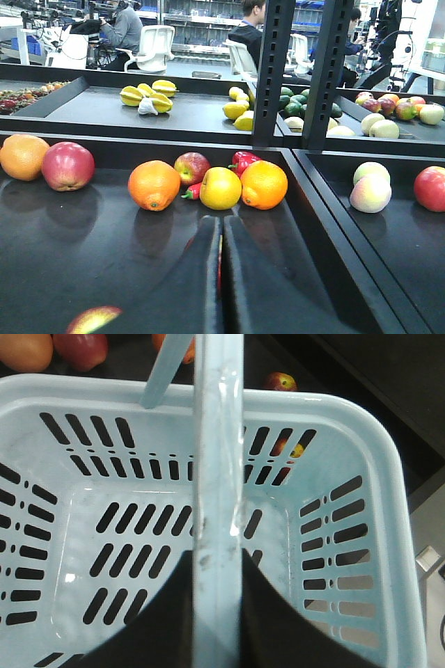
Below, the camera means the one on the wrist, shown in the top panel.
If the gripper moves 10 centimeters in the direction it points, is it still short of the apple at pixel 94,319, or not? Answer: Yep.
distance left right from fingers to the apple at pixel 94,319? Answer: Left: 11.8 centimeters.
